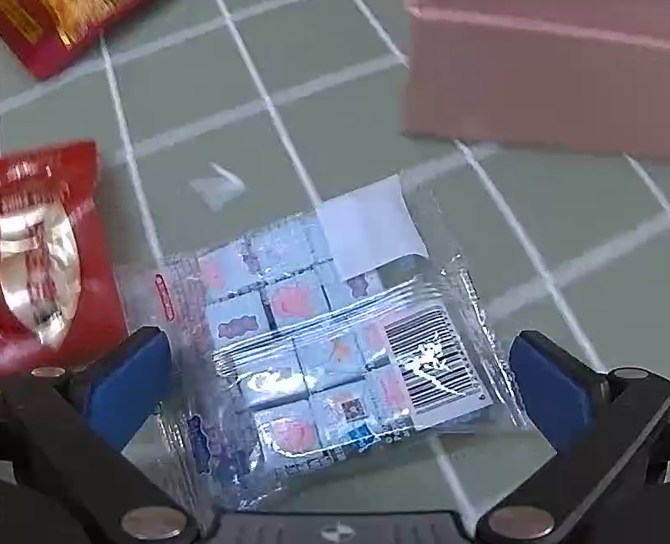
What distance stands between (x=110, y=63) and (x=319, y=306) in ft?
0.460

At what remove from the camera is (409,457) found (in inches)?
5.77

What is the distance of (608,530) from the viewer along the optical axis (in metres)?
0.057

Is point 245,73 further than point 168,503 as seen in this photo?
Yes

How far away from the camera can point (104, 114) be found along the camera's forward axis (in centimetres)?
20.5

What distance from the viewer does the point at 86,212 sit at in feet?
0.545

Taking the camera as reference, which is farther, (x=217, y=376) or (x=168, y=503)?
(x=217, y=376)

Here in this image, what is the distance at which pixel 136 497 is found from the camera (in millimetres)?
64

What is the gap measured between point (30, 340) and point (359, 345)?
0.287 ft

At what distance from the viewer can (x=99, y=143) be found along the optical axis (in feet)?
0.654

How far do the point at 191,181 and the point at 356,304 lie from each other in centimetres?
7.9

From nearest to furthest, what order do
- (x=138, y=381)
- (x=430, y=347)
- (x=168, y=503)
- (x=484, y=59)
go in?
1. (x=168, y=503)
2. (x=138, y=381)
3. (x=430, y=347)
4. (x=484, y=59)

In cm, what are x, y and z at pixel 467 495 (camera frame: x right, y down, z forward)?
(3.3, 5.7, 14.7)

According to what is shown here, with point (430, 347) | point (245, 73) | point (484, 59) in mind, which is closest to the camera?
point (430, 347)

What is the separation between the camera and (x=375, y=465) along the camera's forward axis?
0.143 metres

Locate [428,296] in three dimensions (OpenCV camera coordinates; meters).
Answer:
(0.021, 0.006, 0.140)

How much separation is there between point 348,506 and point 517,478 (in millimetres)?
44

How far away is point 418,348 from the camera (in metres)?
0.135

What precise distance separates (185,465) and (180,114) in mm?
119

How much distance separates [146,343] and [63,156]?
89 millimetres

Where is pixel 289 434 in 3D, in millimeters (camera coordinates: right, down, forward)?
(-10, 35, 132)

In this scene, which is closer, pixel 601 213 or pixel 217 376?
pixel 217 376

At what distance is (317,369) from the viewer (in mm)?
135
